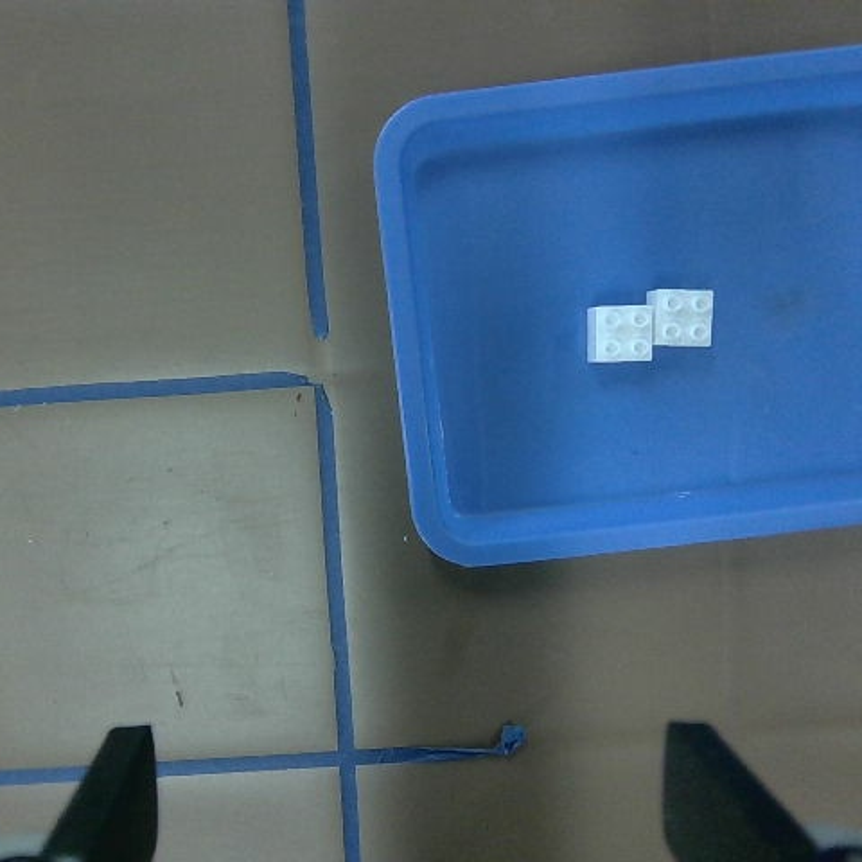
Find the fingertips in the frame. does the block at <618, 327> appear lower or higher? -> higher
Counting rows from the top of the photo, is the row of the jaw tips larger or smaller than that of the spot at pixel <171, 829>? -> smaller
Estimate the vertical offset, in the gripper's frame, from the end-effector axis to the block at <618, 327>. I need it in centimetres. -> up: 8.2 cm
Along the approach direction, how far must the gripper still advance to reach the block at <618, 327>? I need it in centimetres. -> around 32.9 cm
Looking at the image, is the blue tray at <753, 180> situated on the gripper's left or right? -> right
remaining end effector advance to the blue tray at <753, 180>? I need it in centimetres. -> around 35.0 cm
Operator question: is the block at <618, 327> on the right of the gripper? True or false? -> true
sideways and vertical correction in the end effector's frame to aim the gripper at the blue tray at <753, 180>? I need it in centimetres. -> right: 22.1 cm, up: 16.8 cm
